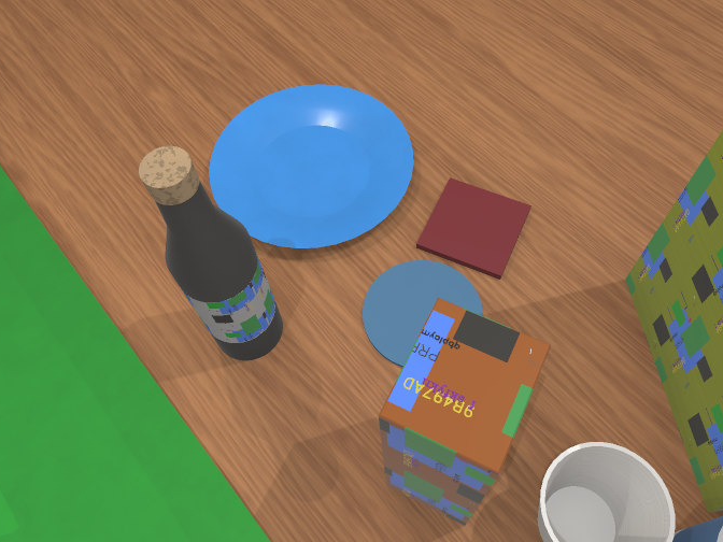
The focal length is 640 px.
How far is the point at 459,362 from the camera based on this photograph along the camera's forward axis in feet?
1.115

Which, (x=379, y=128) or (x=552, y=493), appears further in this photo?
(x=379, y=128)

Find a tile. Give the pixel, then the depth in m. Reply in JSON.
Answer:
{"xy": [473, 228], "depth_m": 0.597}

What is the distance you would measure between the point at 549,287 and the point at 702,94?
0.289 meters

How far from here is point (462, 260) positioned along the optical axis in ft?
1.907

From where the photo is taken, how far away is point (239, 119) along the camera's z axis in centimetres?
66.3

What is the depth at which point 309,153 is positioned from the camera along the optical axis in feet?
2.146

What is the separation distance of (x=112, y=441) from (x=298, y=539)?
837 millimetres

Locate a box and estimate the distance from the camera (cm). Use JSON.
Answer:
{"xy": [457, 409], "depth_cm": 32.8}

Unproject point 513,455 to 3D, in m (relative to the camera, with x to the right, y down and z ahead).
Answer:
(0.119, 0.144, 0.505)

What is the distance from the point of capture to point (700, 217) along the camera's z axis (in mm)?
435

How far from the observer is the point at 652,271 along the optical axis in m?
0.516

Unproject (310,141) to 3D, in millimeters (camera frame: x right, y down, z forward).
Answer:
(-52, -133, 662)

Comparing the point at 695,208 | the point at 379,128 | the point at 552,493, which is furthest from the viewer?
the point at 379,128

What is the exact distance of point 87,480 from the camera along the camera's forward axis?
1170mm

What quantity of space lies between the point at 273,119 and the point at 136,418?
2.553 feet

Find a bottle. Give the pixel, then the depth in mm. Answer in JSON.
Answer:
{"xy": [212, 258], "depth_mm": 420}

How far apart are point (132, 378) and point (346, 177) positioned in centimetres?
81.5

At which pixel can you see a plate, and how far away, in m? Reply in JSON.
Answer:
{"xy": [311, 166], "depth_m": 0.646}

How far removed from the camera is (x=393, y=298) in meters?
0.571
